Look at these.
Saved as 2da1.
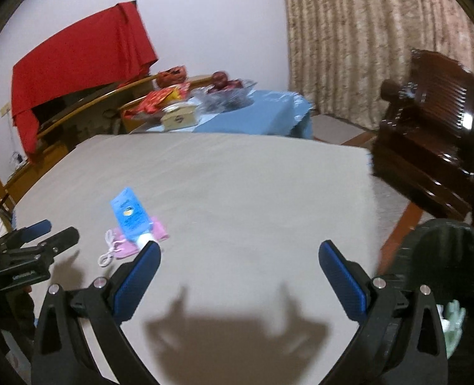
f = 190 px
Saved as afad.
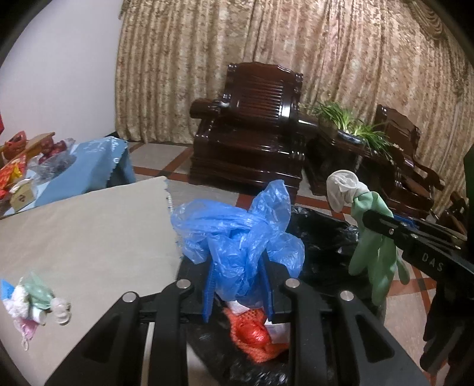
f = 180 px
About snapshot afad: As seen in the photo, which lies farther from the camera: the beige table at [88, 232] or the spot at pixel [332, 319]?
the beige table at [88, 232]
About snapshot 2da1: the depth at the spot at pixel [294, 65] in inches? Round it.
roughly 77 inches
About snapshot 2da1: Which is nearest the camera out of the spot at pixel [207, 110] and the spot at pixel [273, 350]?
the spot at pixel [273, 350]
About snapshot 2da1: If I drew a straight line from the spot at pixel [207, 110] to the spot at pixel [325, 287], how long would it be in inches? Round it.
roughly 27 inches
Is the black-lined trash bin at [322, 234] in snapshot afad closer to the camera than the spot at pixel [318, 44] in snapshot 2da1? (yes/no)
yes
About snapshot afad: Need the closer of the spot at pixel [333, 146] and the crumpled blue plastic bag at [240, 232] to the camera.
the crumpled blue plastic bag at [240, 232]
